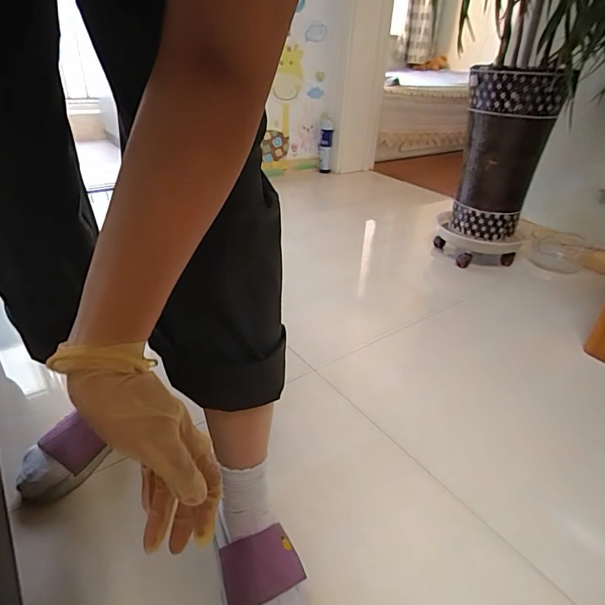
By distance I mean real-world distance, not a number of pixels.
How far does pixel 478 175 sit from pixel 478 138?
11.1 centimetres

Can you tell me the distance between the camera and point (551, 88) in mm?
1179

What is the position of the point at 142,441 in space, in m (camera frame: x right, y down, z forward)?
(-0.099, 0.086, 0.260)

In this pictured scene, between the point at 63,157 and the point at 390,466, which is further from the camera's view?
the point at 390,466

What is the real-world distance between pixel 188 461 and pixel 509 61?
4.789 ft

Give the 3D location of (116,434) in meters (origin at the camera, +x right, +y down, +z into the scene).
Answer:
(-0.115, 0.082, 0.260)

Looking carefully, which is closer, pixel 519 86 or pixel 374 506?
pixel 374 506

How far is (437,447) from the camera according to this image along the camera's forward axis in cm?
200.0

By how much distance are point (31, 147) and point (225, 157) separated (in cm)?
27.8

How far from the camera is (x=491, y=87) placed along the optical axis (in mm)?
1205

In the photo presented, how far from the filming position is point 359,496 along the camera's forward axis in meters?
0.720

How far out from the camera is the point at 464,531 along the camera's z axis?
24.46 inches

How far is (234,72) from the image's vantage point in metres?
0.288

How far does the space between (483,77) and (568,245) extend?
29.12 inches

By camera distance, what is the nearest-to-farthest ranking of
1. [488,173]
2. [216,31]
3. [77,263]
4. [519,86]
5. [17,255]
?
1. [216,31]
2. [17,255]
3. [77,263]
4. [519,86]
5. [488,173]

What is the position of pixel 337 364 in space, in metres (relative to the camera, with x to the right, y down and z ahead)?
(0.213, 0.374, 2.551)

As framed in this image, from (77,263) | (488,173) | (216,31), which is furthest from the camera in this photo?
(488,173)

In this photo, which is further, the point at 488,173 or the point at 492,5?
the point at 488,173

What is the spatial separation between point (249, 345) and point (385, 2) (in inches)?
90.75

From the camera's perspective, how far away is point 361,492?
72.6cm

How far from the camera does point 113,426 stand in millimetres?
259

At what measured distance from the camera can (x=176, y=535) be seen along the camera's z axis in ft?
1.043

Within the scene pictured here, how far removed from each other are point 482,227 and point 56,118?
1283 millimetres
